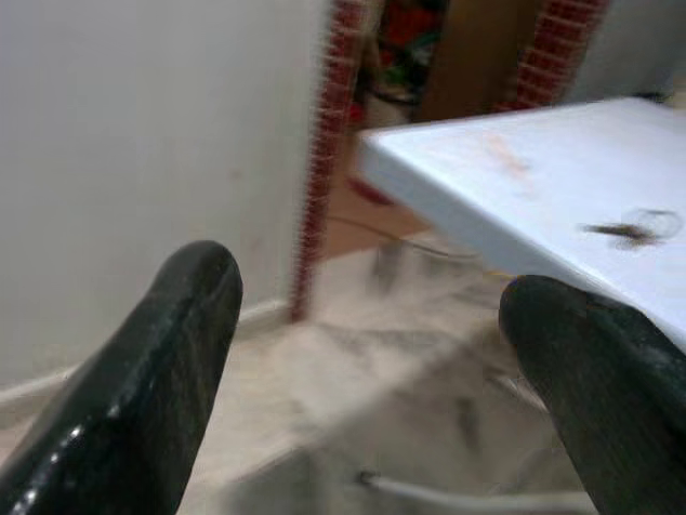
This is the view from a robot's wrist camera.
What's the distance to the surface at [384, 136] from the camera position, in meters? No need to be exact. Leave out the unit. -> 0.45
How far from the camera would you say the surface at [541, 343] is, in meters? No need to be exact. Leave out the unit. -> 0.09
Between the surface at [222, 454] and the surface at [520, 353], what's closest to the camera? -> surface at [520, 353]
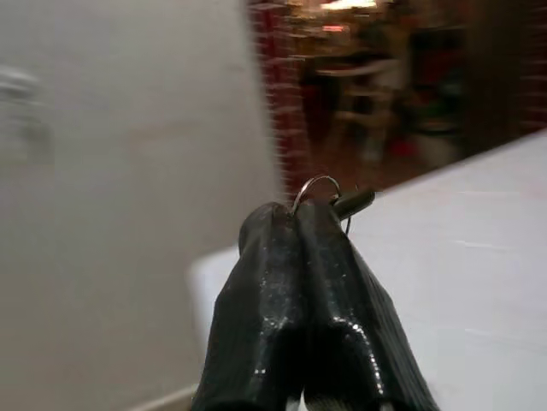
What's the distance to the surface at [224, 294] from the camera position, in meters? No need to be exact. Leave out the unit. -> 0.07
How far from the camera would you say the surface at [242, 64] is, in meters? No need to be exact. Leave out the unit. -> 0.79
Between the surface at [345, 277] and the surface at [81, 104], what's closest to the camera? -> surface at [345, 277]
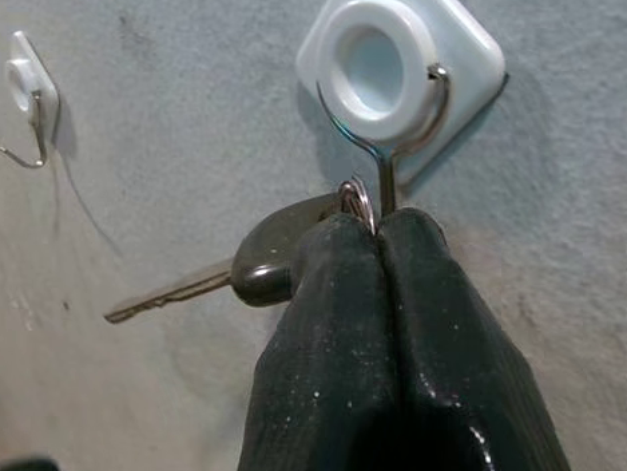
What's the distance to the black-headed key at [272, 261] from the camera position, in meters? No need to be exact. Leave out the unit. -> 0.12
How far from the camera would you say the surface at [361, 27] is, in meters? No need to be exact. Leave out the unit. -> 0.11
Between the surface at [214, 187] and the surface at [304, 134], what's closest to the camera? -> surface at [304, 134]
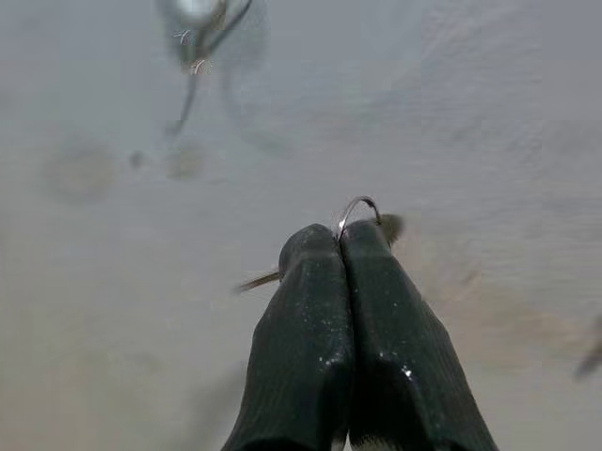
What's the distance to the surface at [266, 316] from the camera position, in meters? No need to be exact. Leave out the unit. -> 0.07
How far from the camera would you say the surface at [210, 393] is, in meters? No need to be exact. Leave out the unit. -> 0.30
